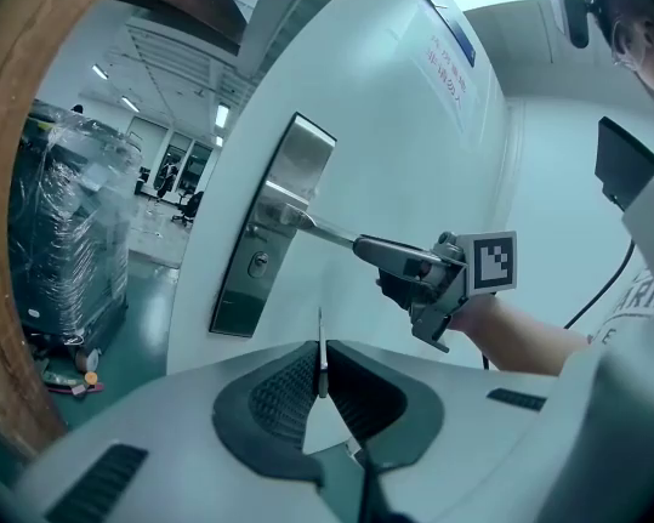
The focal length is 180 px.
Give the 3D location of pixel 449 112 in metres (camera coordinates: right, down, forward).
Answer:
(0.307, -0.366, 0.326)

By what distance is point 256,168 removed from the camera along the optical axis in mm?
195

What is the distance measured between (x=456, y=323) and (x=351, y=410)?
0.741ft

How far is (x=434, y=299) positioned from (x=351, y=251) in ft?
0.504

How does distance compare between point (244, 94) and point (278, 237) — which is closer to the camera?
point (278, 237)

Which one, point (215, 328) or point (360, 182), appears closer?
point (215, 328)

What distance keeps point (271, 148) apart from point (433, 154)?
0.354 metres

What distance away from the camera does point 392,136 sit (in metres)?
0.276

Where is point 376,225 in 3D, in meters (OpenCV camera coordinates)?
(0.091, -0.066, 0.324)

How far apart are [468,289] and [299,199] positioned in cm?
23.5

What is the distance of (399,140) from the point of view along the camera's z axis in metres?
0.286

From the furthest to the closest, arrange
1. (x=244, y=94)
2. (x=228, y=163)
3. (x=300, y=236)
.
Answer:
(x=244, y=94), (x=300, y=236), (x=228, y=163)

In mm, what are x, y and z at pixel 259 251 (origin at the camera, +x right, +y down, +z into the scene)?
(-88, -12, 228)

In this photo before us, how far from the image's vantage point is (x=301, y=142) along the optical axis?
0.205 metres

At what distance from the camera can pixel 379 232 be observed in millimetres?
333

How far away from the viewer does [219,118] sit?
8.388 feet

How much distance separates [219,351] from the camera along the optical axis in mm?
253

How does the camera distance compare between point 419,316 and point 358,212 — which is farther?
point 358,212

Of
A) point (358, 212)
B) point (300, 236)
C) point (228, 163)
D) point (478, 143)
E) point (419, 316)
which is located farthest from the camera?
point (478, 143)

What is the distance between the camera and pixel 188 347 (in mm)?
225

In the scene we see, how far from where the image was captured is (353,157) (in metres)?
0.255

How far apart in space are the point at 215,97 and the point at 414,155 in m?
3.581

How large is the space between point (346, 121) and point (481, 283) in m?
0.281
